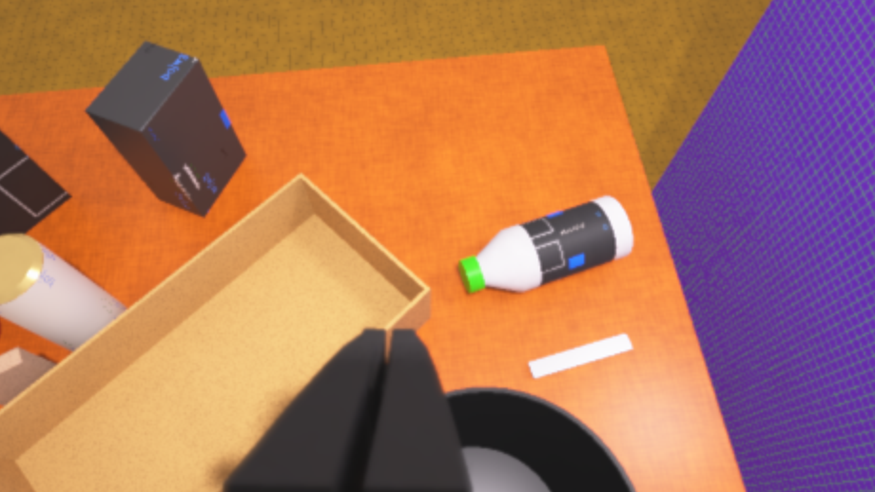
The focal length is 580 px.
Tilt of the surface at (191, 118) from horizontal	90°
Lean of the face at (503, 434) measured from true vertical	8°
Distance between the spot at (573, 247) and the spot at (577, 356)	91 millimeters
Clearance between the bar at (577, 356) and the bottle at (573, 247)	58 millimeters
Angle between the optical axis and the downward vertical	27°
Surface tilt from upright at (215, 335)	90°
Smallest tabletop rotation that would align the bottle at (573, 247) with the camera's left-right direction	20°
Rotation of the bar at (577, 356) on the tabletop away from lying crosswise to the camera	17°
